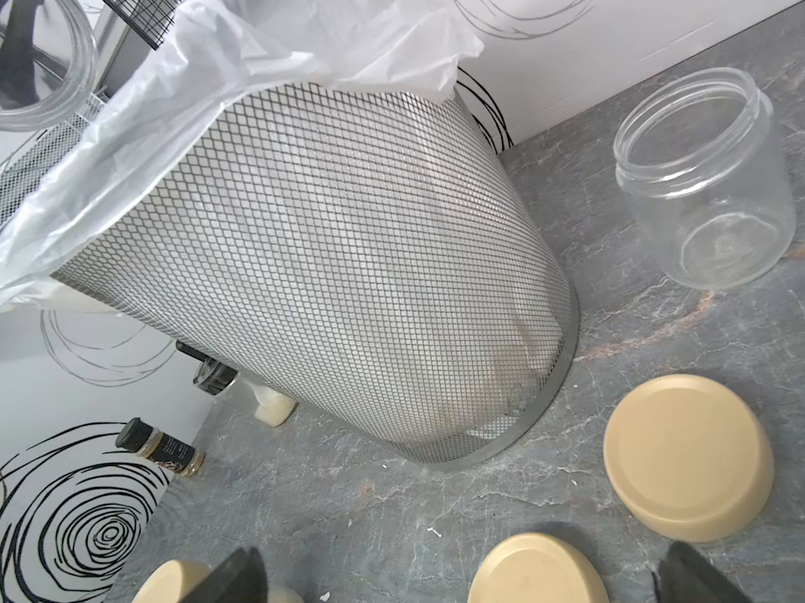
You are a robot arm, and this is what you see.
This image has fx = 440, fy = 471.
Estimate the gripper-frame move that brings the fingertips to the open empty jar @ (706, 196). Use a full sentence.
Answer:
The hand-frame displacement from the fingertips to the open empty jar @ (706, 196) is 0.129 metres right, 0.035 metres up and 0.178 metres forward.
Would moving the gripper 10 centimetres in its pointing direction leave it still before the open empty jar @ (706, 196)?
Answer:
yes
